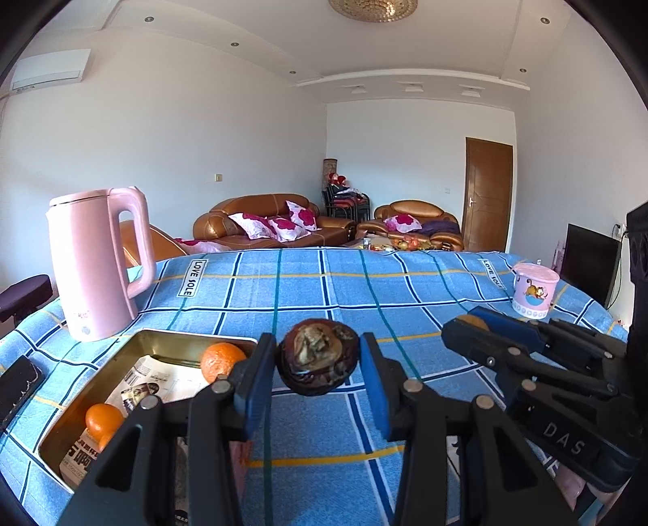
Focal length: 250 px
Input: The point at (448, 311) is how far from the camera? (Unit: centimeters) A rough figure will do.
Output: 36
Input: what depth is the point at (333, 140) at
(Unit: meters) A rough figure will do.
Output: 4.21
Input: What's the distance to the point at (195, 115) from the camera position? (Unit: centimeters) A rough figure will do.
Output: 199
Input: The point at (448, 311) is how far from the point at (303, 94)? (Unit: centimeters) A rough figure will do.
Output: 440
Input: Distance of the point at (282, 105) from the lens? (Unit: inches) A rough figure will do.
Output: 121
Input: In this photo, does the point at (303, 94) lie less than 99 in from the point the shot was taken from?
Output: No.
